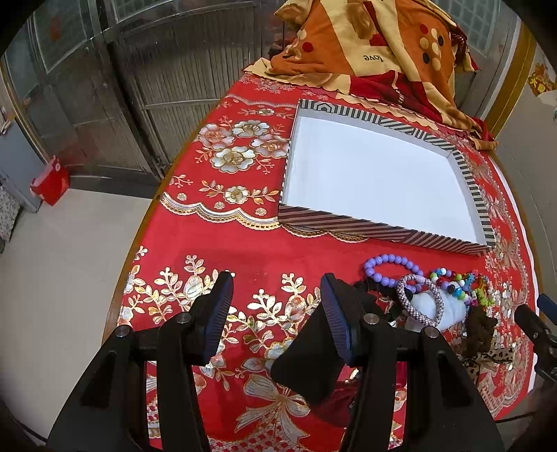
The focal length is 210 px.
The range from the camera to pixel (444, 202) is 26.3cm.
Along the camera's viewing axis, pixel (221, 79) is 69.5cm out.
Between pixel (279, 394) and pixel (342, 80), the more distant from the lens is pixel (342, 80).
From where the picture was taken, pixel (410, 308) is about 15.2cm away.
In camera coordinates, pixel (130, 103) has a depth of 77.9cm.
From the look of it, pixel (305, 201) is 25.0cm from the camera.
Taking depth into account, pixel (279, 394) and pixel (221, 79) are 95.1cm apart.
Straight-line distance, pixel (305, 201) to pixel (130, 103): 112.4cm.
